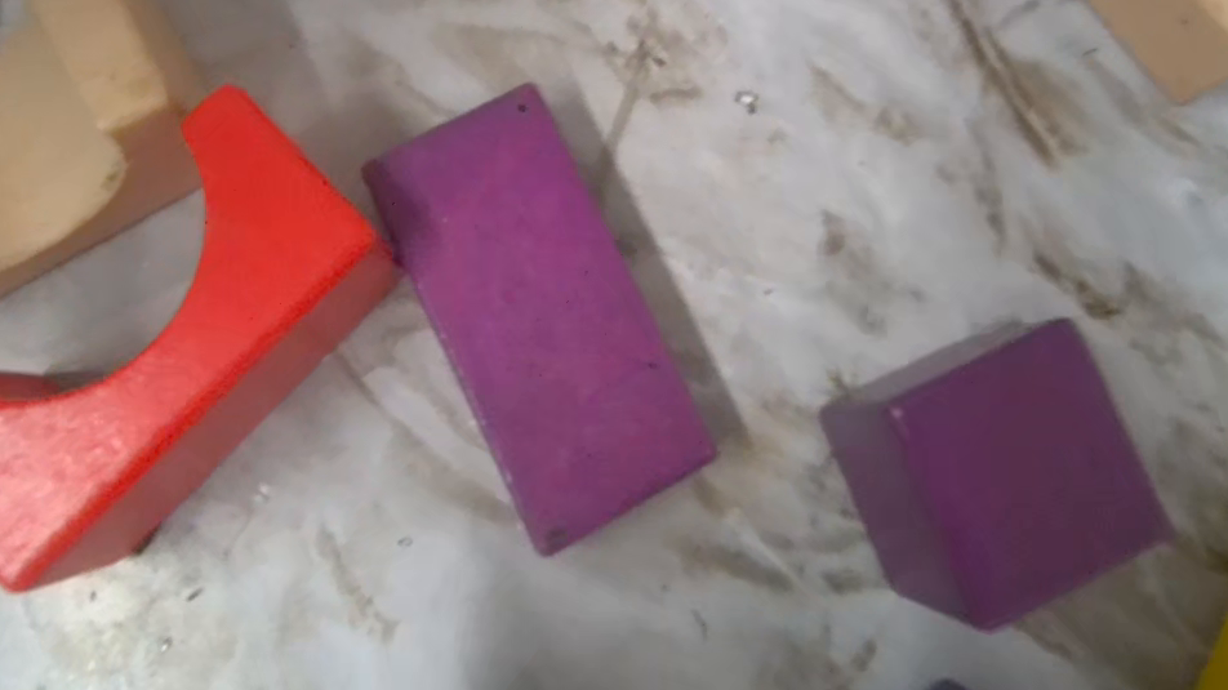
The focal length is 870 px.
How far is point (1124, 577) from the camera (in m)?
0.139
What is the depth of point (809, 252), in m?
0.144
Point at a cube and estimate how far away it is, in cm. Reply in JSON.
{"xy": [1004, 471], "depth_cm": 11.1}
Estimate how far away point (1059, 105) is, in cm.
15.1
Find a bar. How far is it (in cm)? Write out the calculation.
Pixel: (542, 317)
Edge pixels: (444, 125), (632, 507)
Apparent span = sqrt((632 - 444)^2 + (507 - 125)^2) = 426 px
Real span: about 5.8 cm
Distance from the camera = focal length * real span / apparent span = 870 * 5.8 / 426 = 11.8 cm
